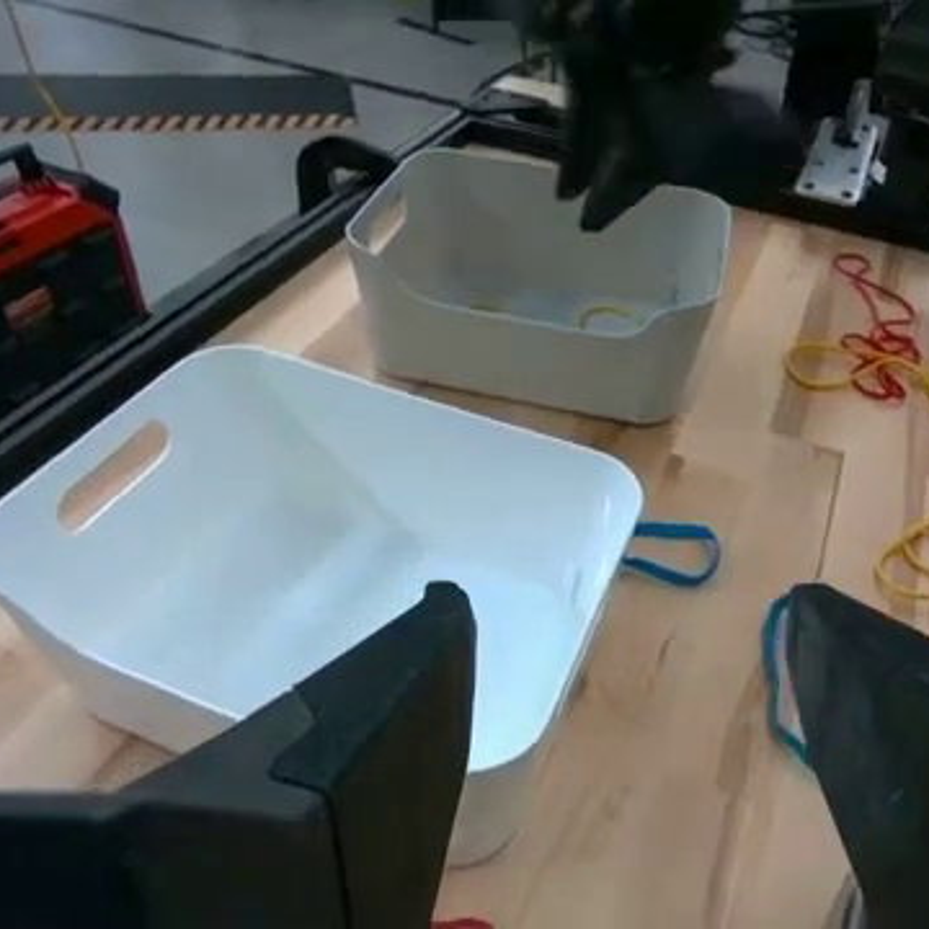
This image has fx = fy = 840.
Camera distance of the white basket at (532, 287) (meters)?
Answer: It's roughly 0.549 m from the lens.
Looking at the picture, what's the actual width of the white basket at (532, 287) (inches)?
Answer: It's about 7.2 in across.
